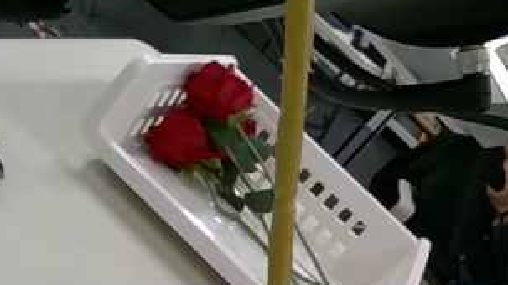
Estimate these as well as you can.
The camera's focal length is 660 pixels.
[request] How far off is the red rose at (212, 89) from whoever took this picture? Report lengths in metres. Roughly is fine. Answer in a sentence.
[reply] The red rose at (212, 89) has a depth from the camera of 0.74 metres.
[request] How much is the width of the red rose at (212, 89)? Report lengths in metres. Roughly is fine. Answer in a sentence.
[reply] Side to side, the width of the red rose at (212, 89) is about 0.07 metres.
